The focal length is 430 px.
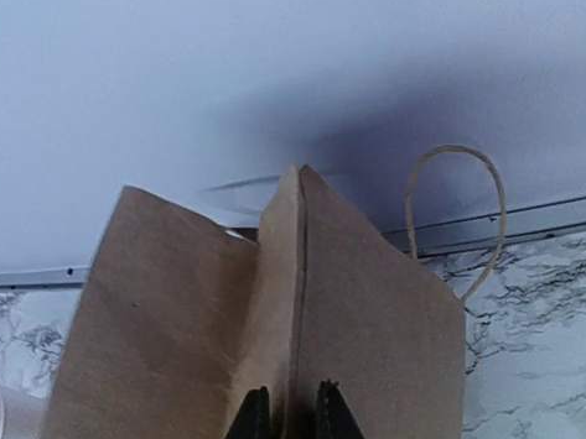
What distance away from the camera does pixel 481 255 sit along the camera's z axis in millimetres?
331

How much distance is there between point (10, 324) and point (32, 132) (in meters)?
0.442

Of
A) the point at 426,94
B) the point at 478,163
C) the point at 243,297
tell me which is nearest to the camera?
the point at 243,297

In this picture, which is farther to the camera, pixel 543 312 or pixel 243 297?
pixel 543 312

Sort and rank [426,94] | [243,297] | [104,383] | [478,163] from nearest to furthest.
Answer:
[104,383], [243,297], [426,94], [478,163]

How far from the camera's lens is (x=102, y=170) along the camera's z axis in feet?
1.029

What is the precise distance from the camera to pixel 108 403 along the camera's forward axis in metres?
0.133

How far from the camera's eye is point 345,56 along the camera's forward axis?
0.670 feet

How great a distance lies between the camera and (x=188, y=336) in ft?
0.500

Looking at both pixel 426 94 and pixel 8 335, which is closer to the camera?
pixel 426 94

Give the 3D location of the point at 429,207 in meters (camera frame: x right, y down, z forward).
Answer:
(0.111, -0.009, 0.336)

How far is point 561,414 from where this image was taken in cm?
25.1

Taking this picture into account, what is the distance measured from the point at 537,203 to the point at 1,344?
73.0 centimetres

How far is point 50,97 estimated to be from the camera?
0.779 ft

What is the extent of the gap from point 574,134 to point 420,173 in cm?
11.5

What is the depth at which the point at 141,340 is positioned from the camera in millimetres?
146

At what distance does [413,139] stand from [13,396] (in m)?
0.451

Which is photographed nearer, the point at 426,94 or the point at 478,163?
the point at 426,94

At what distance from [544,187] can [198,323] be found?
0.284 metres

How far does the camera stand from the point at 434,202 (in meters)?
0.331

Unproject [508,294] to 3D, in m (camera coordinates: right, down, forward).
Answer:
(0.171, 0.062, 0.308)

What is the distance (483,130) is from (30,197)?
15.62 inches

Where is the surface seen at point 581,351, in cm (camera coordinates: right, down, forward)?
(21.7, 10.4, 26.3)
